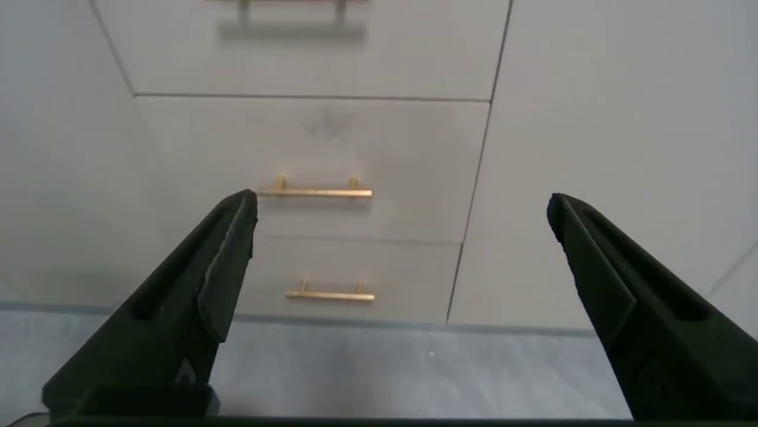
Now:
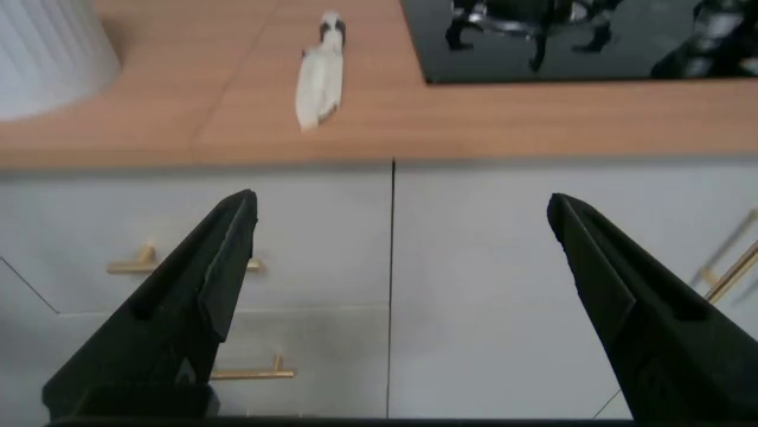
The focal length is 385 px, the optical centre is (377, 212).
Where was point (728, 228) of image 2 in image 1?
out of view
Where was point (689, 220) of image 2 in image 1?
out of view
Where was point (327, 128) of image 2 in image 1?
out of view
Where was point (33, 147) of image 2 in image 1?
out of view
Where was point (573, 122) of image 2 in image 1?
out of view
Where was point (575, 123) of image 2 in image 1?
out of view
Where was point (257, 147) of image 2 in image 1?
out of view
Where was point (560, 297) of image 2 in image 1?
[667, 152]
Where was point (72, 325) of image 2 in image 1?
[137, 134]
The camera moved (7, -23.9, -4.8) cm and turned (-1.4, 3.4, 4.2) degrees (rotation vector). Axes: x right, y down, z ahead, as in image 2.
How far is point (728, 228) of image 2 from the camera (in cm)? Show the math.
Match in image 1: out of view, so can't triangulate
Depth by eye ≈ 43.9 cm
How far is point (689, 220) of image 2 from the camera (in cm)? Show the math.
Match in image 1: out of view, so can't triangulate
Depth by eye ≈ 42.3 cm
